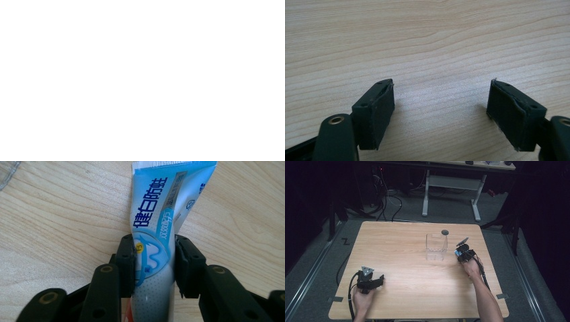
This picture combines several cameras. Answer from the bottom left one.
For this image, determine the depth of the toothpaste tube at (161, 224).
It's roughly 79 mm from the lens.

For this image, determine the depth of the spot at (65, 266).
It's roughly 101 mm from the lens.

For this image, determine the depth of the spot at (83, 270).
It's roughly 104 mm from the lens.

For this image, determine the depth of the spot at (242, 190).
It's roughly 135 mm from the lens.

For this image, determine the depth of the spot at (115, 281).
It's roughly 60 mm from the lens.

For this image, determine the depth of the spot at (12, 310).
It's roughly 94 mm from the lens.

